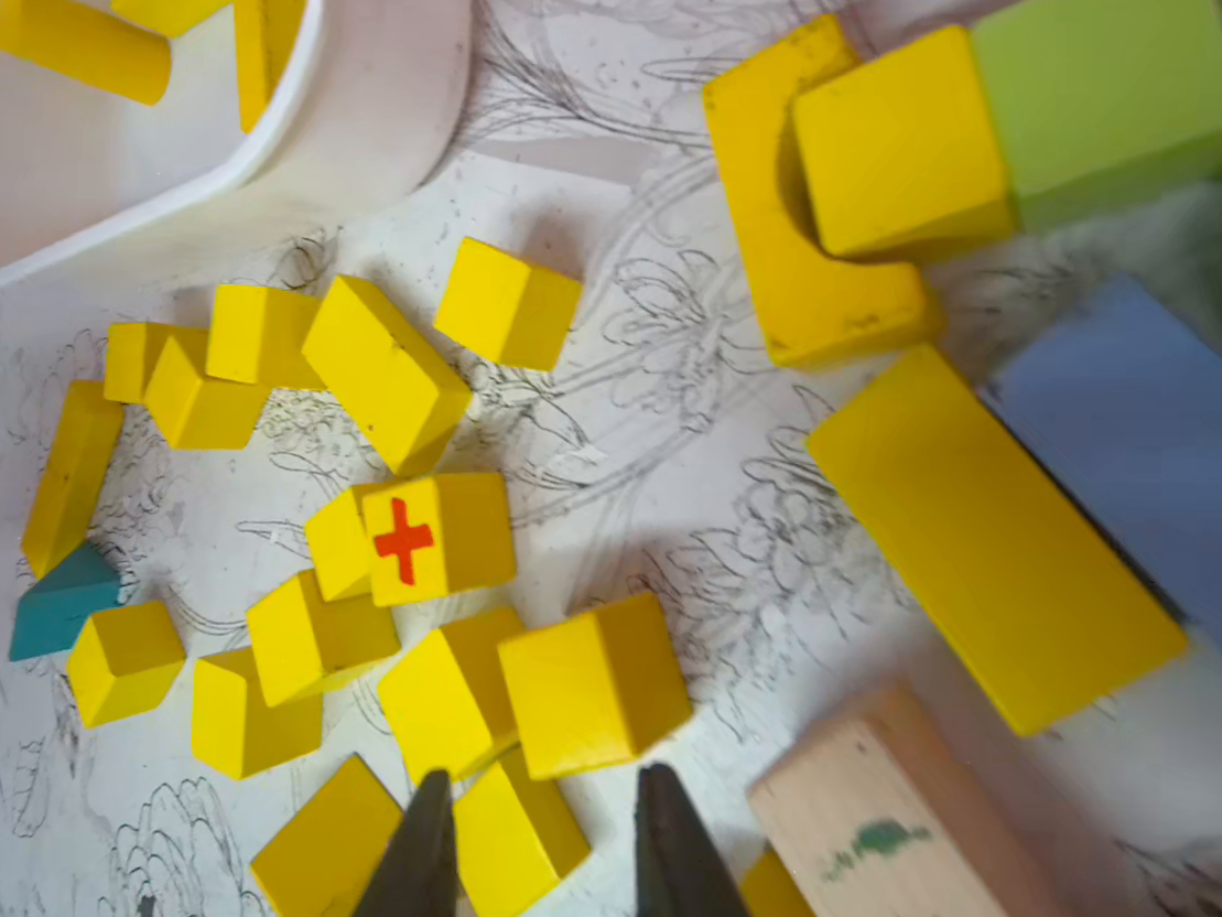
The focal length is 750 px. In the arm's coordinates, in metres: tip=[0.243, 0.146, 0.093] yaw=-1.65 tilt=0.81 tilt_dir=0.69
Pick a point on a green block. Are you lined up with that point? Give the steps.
Green block: at (1109, 60)
Going straight down, the gripper lands at: (778, 662)
Offset right in the picture ≈ 0.062 m
Offset up in the picture ≈ 0.100 m
Picture right, in the arm's axes = (cos(yaw), sin(yaw)) = (cos(-1.65), sin(-1.65)) = (-0.079, -0.997)
Picture up, in the arm's axes = (-sin(yaw), cos(yaw)) = (0.997, -0.079)
Move = offset right × picture right + offset up × picture up = 0.062 × (-0.079, -0.997) + 0.100 × (0.997, -0.079) = (0.095, -0.070) m
Goal = tip + move = (0.243, 0.146) + (0.095, -0.070) = (0.338, 0.076) m
Length of the move = √(0.095² + (-0.070)²) = 0.118 m
Lined up (within 0.02 m)? 0.118 ≥ 0.02, so no
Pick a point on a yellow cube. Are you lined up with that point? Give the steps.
Yellow cube: at (595, 680)
Going straight down, the gripper lands at: (778, 662)
Offset right in the picture ≈ -0.031 m
Offset up in the picture ≈ -0.002 m
Picture right, in the arm's axes = (cos(yaw), sin(yaw)) = (cos(-1.65), sin(-1.65)) = (-0.079, -0.997)
Picture up, in the arm's axes = (-sin(yaw), cos(yaw)) = (0.997, -0.079)
Move = offset right × picture right + offset up × picture up = -0.031 × (-0.079, -0.997) + (-0.002) × (0.997, -0.079) = (0.000, 0.031) m
Goal = tip + move = (0.243, 0.146) + (0.000, 0.031) = (0.243, 0.177) m
Length of the move = √(0.000² + 0.031²) = 0.031 m
Lined up (within 0.02 m)? 0.031 ≥ 0.02, so no
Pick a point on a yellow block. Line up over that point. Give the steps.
Yellow block: at (1036, 602)
Going straight down, the gripper lands at: (778, 662)
Offset right in the picture ≈ 0.050 m
Offset up in the picture ≈ 0.020 m
Picture right, in the arm's axes = (cos(yaw), sin(yaw)) = (cos(-1.65), sin(-1.65)) = (-0.079, -0.997)
Picture up, in the arm's axes = (-sin(yaw), cos(yaw)) = (0.997, -0.079)
Move = offset right × picture right + offset up × picture up = 0.050 × (-0.079, -0.997) + 0.020 × (0.997, -0.079) = (0.016, -0.051) m
Goal = tip + move = (0.243, 0.146) + (0.016, -0.051) = (0.259, 0.095) m
Length of the move = √(0.016² + (-0.051)²) = 0.053 m
Lined up before the move (within 0.02 m)? 0.053 ≥ 0.02, so no
